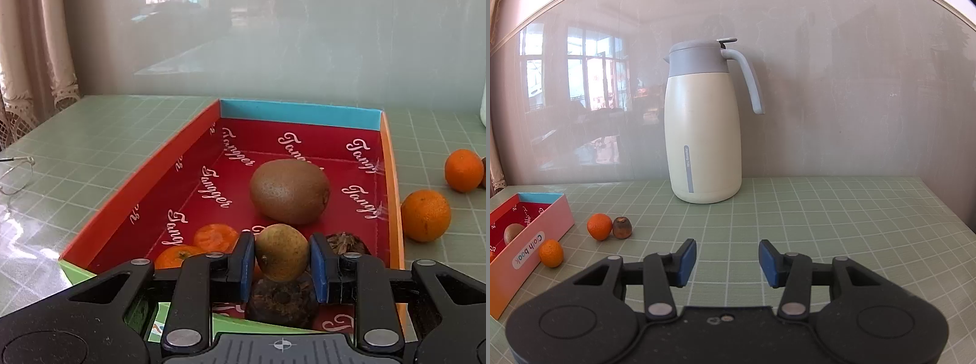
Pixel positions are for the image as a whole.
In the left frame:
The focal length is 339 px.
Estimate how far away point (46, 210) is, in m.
0.259
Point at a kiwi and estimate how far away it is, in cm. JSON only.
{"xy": [290, 190], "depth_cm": 23.2}
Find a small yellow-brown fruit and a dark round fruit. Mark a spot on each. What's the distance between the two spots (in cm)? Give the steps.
Small yellow-brown fruit: at (280, 248), depth: about 13.2 cm
Dark round fruit: at (283, 301), depth: about 16.1 cm
Offset across the image: about 3.6 cm
Depth offset = 16.1 - 13.2 = 2.9 cm
Total distance = sqrt(offset across the image^2 + depth offset^2) = sqrt(3.6^2 + 2.9^2) = 4.6 cm
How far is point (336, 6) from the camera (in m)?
0.452
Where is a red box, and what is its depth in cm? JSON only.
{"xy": [189, 145], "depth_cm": 27.8}
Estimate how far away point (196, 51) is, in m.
0.534
